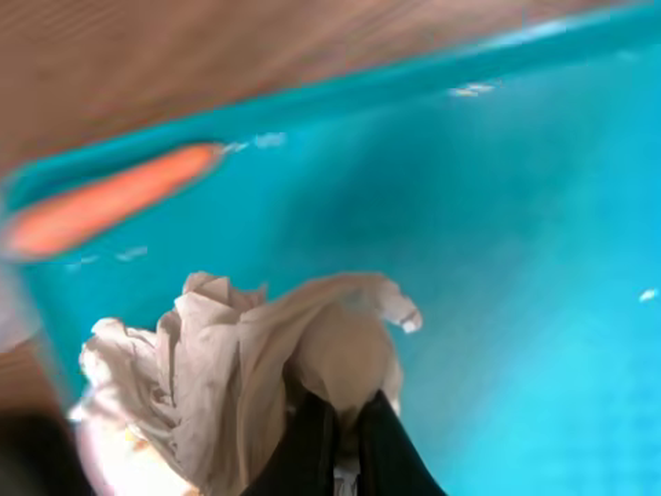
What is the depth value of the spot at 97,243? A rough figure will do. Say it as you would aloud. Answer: Two hundred fifty-five millimetres.
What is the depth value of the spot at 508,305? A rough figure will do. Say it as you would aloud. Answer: Two hundred sixteen millimetres.
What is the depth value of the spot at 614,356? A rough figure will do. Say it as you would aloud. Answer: Two hundred twelve millimetres.
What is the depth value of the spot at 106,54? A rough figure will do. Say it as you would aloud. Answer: Two hundred twenty-two millimetres.
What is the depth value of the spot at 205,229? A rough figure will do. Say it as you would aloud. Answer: Two hundred thirty-seven millimetres.
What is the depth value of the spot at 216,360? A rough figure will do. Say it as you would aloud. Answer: One hundred sixteen millimetres.
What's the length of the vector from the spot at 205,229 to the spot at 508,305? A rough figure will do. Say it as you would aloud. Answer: One hundred fifty-nine millimetres.
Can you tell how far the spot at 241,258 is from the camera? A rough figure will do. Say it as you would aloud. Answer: Two hundred thirty-eight millimetres.
